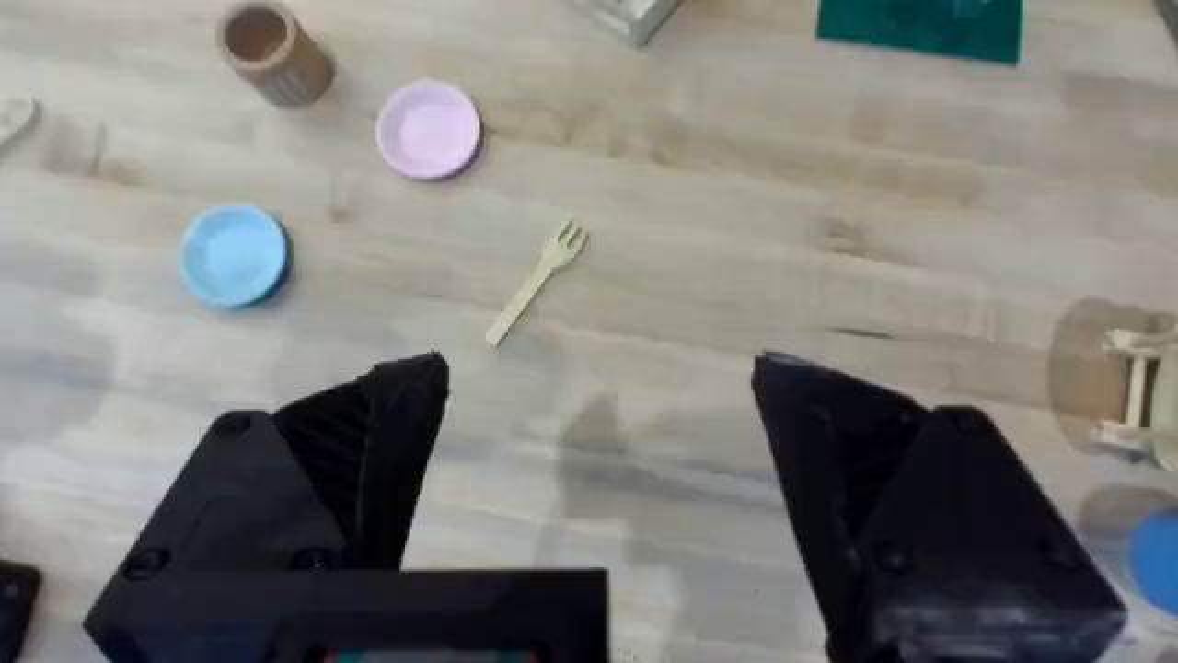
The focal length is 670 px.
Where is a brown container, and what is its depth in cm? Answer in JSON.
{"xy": [277, 52], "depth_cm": 47.7}
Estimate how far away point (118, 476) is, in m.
0.49
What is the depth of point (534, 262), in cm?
50.9
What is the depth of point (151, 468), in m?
0.49
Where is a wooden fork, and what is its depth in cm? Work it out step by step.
Position in the image: (536, 284)
Edges: (486, 334), (582, 225)
Size in the image = sqrt((582 - 486)^2 + (334 - 225)^2) = 145 px
Real size: about 10.9 cm
Distance from the camera = focal length * real size / size in the image = 670 * 10.9 / 145 = 50.4 cm
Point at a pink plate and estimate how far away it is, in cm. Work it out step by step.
Position in the image: (427, 129)
Edges: (376, 129), (483, 129)
Size in the image = 483 - 376 = 107 px
Real size: about 8.2 cm
Distance from the camera = focal length * real size / size in the image = 670 * 8.2 / 107 = 51.3 cm
